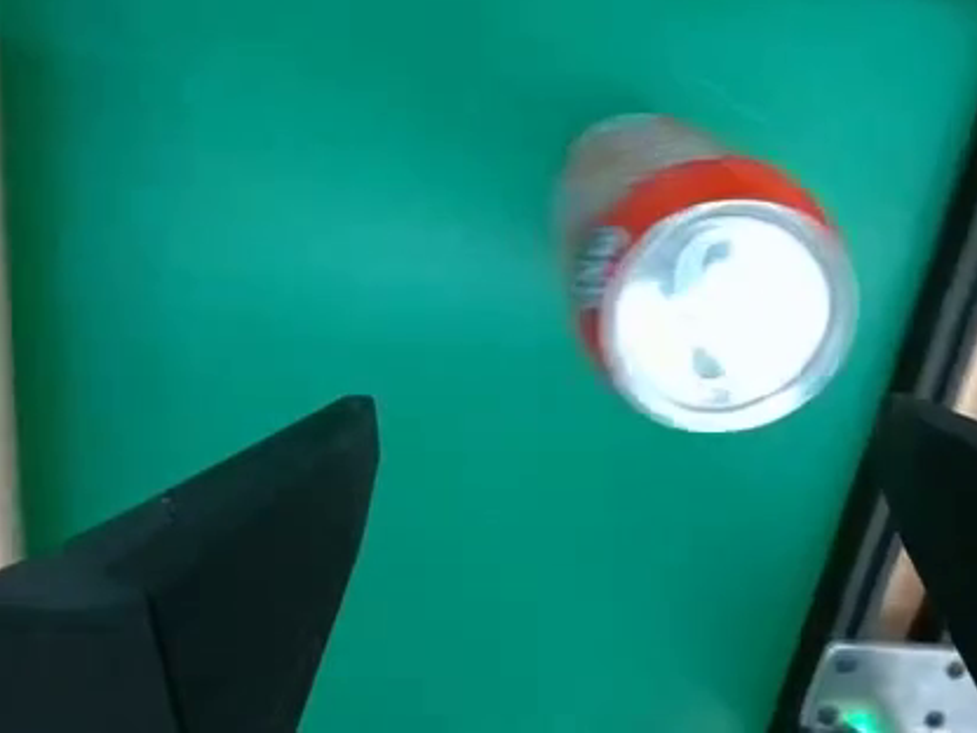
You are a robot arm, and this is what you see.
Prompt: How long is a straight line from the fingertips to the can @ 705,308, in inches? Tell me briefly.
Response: 2.5 inches, roughly.

